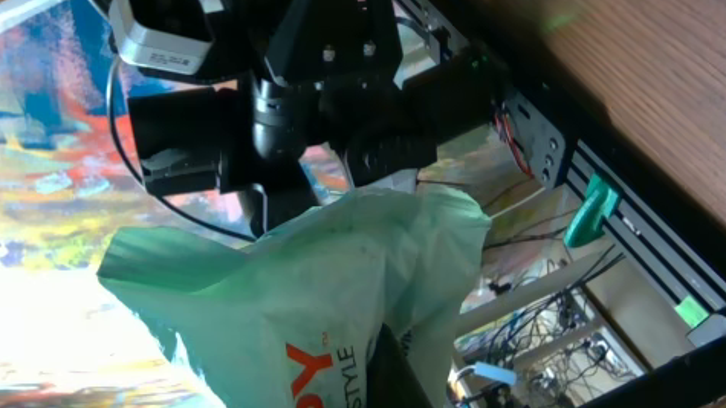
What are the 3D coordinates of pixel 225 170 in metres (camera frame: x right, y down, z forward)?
(-0.096, -0.023, 0.336)

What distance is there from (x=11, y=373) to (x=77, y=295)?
1.702 feet

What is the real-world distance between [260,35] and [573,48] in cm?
20.9

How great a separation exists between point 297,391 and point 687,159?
0.297m

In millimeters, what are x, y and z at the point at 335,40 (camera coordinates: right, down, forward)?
(-13, -74, 223)

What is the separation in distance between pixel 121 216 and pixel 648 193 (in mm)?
1149

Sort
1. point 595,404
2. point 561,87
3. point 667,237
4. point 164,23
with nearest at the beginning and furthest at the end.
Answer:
point 164,23
point 595,404
point 667,237
point 561,87

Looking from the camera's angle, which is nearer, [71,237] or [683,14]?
[683,14]

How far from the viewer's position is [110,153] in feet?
3.329

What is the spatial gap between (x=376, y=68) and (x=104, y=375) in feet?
6.549

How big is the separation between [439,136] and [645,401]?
21.1 cm

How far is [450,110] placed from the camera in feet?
1.275

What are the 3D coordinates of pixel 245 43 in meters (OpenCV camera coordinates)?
(-0.064, -0.087, 0.262)

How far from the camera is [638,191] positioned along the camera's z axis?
324 mm

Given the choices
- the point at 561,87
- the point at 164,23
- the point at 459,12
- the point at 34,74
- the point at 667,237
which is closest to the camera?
the point at 164,23

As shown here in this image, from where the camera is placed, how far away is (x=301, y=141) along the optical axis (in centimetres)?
34.1

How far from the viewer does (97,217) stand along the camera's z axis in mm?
1146

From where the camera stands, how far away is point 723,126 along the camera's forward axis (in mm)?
260

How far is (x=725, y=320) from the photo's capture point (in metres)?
0.296

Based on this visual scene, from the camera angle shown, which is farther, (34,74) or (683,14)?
(34,74)

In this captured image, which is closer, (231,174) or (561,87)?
(231,174)

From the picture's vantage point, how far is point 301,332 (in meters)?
0.068

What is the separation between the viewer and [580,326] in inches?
87.72
